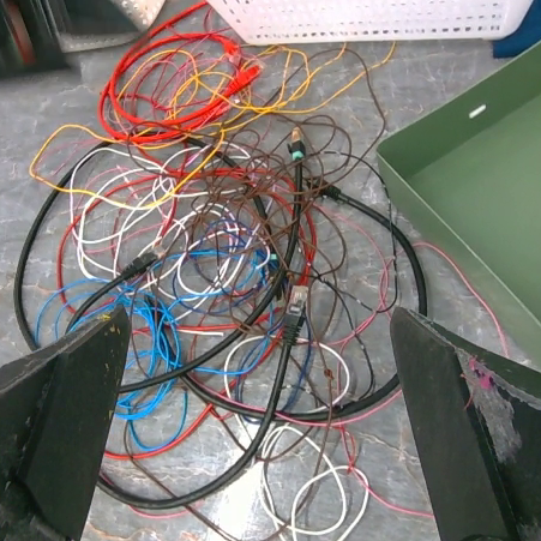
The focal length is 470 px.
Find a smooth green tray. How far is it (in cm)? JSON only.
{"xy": [529, 188], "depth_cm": 36.2}
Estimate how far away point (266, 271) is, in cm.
39.1
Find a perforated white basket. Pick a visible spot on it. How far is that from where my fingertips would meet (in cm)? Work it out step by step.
Where the fingertips would meet: at (259, 320), depth: about 14.9 cm
Perforated white basket: at (269, 2), depth: about 43.8 cm
Forward = object depth - fingertip depth = 43.8 - 14.9 = 28.9 cm
Right of the fingertips: about 0.6 cm
Down from the fingertips: about -25.8 cm
Straight-line distance = sqrt(forward^2 + right^2 + down^2) = sqrt(28.9^2 + 0.6^2 + (-25.8)^2) = 38.7 cm
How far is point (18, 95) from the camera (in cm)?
62.2
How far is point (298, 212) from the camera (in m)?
0.387
